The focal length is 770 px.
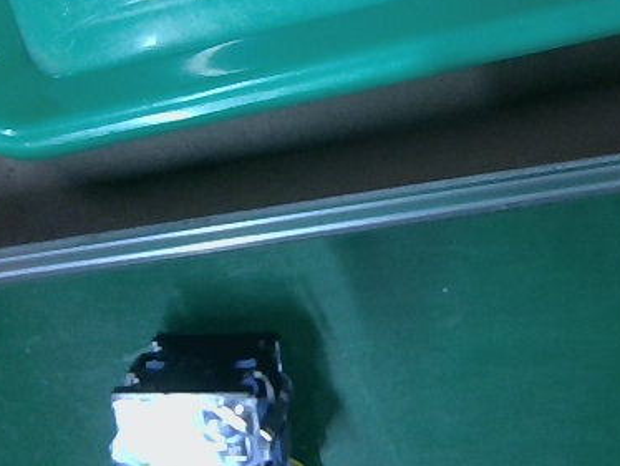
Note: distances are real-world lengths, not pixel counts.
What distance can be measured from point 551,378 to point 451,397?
2.3 centimetres

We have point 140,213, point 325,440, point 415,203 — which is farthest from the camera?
point 140,213

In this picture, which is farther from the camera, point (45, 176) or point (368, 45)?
point (45, 176)

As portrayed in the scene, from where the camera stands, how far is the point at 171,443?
188 millimetres

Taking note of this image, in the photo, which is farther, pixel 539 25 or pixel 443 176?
pixel 443 176

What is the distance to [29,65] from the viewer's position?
241mm

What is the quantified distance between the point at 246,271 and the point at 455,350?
0.052 meters

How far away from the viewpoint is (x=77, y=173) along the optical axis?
0.840 feet

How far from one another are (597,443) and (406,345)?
0.050 metres

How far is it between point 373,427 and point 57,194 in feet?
0.445

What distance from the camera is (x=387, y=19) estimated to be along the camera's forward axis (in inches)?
8.19

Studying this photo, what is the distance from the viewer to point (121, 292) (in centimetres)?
18.9

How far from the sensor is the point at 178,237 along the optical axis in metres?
0.186

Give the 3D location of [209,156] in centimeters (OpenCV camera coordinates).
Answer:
(-3.1, -2.4, 24.5)

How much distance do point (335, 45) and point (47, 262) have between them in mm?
92

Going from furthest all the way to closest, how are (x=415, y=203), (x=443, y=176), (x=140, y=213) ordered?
(x=140, y=213) → (x=443, y=176) → (x=415, y=203)

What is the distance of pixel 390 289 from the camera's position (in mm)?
175

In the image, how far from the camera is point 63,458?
0.211m

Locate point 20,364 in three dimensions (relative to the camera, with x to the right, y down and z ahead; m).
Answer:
(-0.072, 0.033, 0.203)

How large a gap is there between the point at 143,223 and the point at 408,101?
0.316 feet

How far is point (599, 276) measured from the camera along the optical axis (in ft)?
0.535

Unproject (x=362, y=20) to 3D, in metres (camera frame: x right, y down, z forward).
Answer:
(0.014, -0.059, 0.212)
